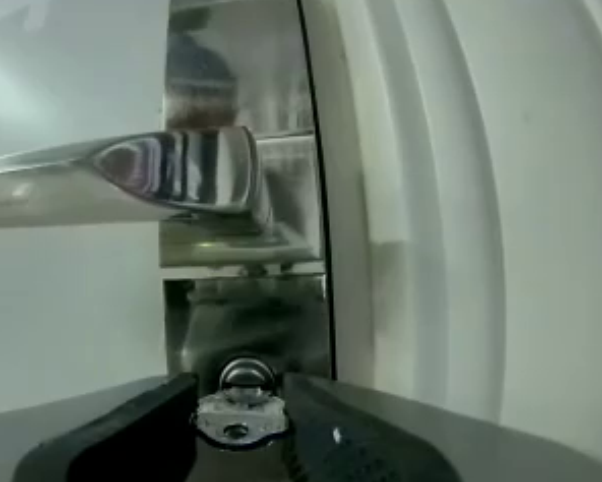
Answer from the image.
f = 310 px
Give a pixel on the small silver key, and its distance along the optical axis in mm. If it isn't there, say n/a. 238,415, 98 mm
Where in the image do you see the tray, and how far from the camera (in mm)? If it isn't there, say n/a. n/a
What's the depth to the surface at 226,413 (mm)? Number only. 97
